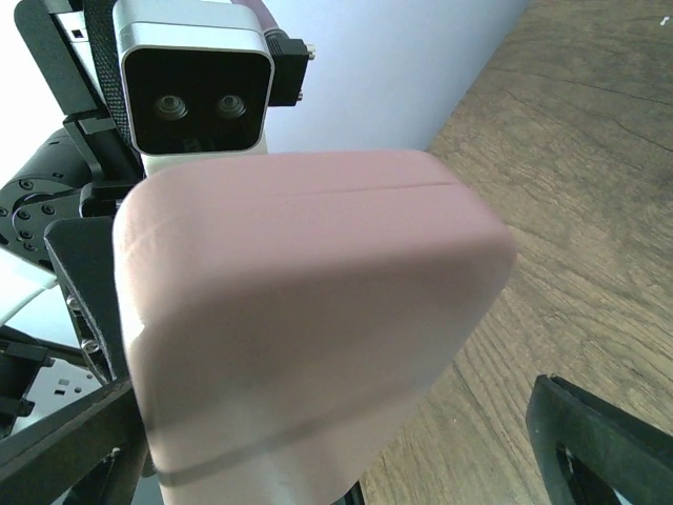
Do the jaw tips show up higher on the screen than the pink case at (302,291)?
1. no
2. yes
1

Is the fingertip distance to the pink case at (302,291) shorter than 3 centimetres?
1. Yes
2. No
2

